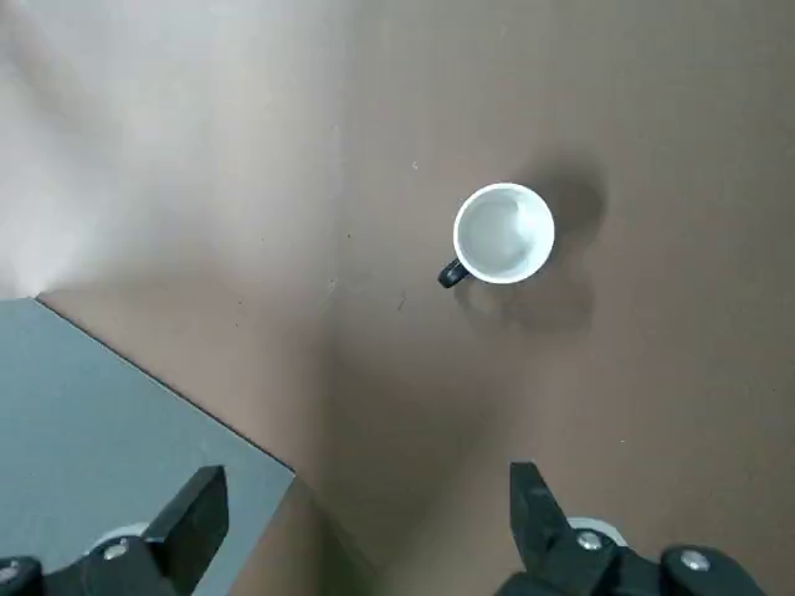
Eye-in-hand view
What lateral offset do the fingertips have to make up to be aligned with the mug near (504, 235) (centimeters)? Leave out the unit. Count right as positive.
12.5
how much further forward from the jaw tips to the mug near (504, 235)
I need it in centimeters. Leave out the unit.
39.5
